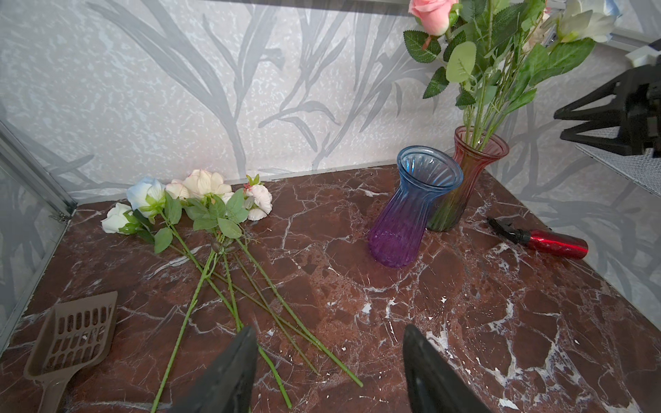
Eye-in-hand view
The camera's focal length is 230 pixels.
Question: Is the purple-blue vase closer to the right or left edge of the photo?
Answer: right

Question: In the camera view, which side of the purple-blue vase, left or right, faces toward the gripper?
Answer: left

